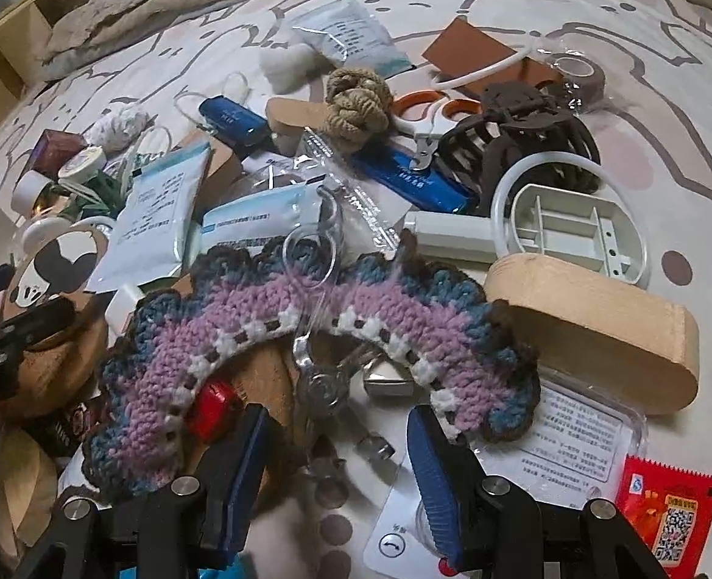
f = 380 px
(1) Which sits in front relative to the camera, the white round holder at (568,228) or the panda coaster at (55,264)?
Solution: It's the white round holder.
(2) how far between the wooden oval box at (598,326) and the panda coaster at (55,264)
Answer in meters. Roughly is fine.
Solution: Roughly 0.29 m.
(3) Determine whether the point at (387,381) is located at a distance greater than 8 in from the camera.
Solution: nope
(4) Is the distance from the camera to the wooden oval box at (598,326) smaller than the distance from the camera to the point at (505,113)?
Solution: yep
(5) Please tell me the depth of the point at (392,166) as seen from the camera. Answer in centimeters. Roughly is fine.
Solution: 20 cm or so.
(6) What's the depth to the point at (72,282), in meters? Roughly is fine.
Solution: Roughly 0.19 m.
